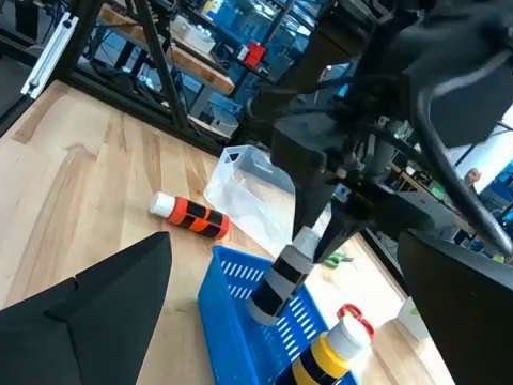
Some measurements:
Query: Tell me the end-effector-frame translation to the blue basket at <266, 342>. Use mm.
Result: Left: 5 mm, then down: 213 mm, then forward: 180 mm.
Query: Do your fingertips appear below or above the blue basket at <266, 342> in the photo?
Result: Above.
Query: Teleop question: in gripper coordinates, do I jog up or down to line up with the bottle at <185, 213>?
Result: Down.
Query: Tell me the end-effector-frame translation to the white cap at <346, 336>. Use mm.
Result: Right: 55 mm, then down: 142 mm, then forward: 113 mm.
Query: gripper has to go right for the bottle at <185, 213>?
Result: No.
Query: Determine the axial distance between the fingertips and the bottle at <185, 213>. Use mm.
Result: 283 mm.
